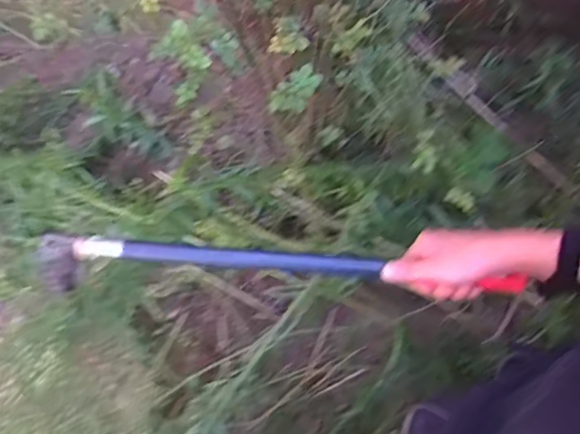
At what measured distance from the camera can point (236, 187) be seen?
36.92 inches

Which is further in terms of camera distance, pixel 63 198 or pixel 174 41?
pixel 63 198

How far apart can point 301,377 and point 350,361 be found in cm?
14.6

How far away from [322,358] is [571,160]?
0.94 m

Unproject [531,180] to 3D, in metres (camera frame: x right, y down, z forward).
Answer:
(0.683, -0.103, 1.503)

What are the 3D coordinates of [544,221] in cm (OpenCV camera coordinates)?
(69.0, 1.1, 144.0)

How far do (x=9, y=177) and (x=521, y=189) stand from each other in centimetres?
147.6

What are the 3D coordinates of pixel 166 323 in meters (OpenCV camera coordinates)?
(-0.357, 0.308, 1.535)

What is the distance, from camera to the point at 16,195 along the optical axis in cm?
162.0

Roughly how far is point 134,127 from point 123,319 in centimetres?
62.6

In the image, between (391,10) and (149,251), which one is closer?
(149,251)

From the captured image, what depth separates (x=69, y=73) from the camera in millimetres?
2132

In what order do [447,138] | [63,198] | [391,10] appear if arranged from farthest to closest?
[63,198]
[447,138]
[391,10]

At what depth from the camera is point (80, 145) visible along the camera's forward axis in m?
1.89

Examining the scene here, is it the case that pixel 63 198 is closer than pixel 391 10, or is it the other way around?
pixel 391 10

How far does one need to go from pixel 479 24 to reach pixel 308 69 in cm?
101.3

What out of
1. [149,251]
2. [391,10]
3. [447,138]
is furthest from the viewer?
[447,138]

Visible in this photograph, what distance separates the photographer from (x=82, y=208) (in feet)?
5.08

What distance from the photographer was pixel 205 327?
156.1 cm

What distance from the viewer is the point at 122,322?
149.4cm

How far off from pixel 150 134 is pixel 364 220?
0.97 metres

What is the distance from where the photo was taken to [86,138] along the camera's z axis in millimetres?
1896

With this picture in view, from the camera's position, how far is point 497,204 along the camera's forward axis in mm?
1454
